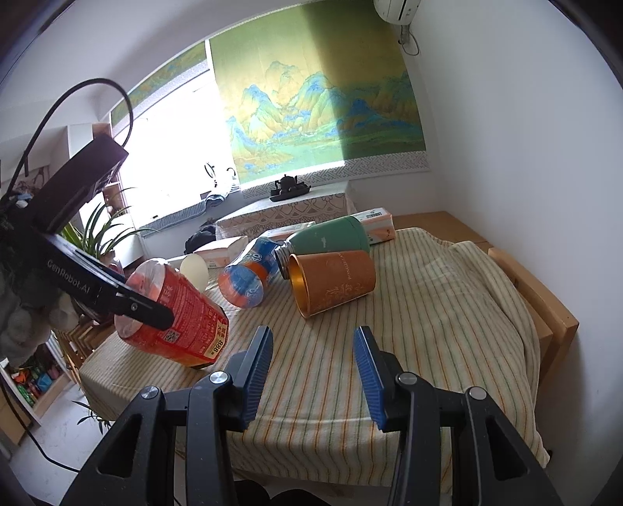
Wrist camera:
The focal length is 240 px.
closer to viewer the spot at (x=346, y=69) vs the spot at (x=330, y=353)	spot at (x=330, y=353)
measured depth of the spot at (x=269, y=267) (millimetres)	342
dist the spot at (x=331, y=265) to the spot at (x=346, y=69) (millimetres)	1796
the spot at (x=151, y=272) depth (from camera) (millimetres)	176
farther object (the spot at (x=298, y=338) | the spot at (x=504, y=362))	spot at (x=298, y=338)
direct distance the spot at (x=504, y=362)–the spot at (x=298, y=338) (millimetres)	199
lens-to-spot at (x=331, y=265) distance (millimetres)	249
